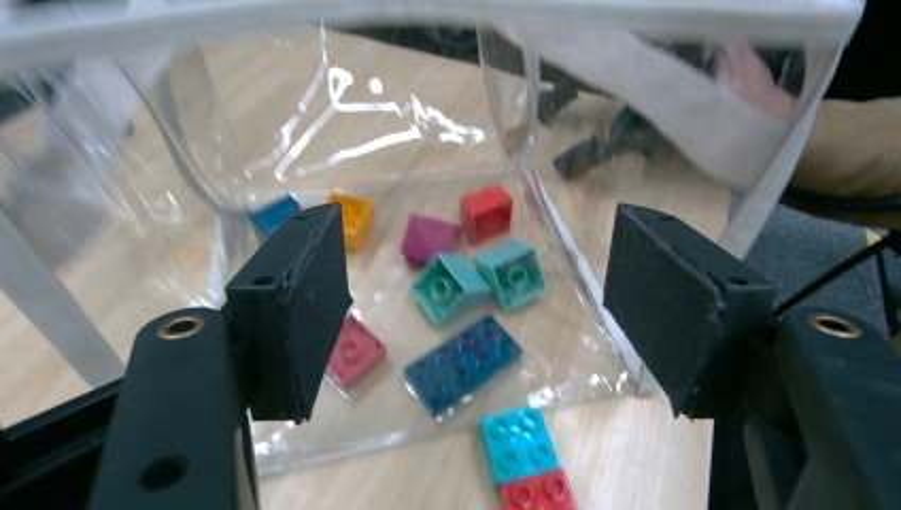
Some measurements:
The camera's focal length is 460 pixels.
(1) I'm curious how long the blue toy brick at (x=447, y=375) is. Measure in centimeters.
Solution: ~6.2 centimeters.
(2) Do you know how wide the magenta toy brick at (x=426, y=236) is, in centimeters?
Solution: ~3.4 centimeters.
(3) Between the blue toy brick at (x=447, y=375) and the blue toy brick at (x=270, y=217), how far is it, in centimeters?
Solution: ~15.3 centimeters.
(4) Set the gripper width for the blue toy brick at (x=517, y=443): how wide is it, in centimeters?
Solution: ~3.2 centimeters.
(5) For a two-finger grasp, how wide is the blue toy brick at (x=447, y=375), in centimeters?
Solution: ~3.2 centimeters.
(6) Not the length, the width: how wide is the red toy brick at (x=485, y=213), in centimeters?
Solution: ~3.5 centimeters.
